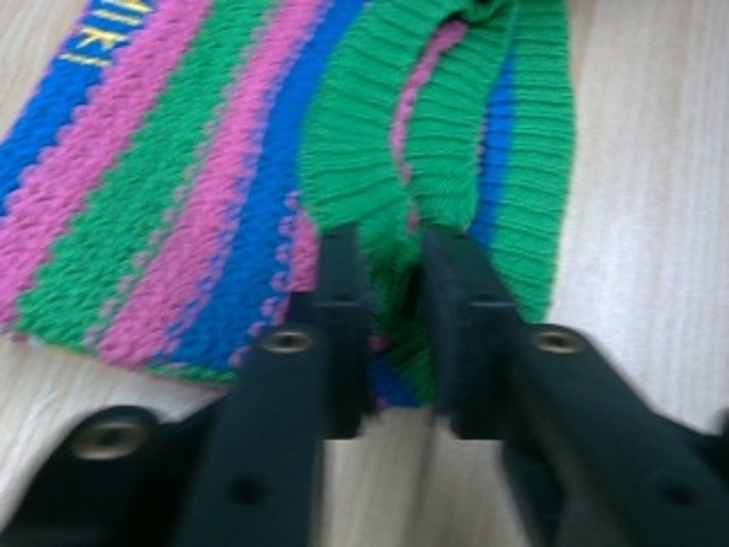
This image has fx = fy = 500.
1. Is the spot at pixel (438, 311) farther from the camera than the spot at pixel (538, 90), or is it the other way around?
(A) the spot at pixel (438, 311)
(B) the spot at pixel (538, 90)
B
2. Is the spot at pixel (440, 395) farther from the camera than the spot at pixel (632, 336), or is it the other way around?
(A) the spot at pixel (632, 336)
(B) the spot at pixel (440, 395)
A
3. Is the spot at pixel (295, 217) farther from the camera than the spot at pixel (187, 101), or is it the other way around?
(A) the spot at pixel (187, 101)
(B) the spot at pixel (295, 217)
A
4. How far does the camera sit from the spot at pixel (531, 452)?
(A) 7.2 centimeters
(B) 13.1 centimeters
A
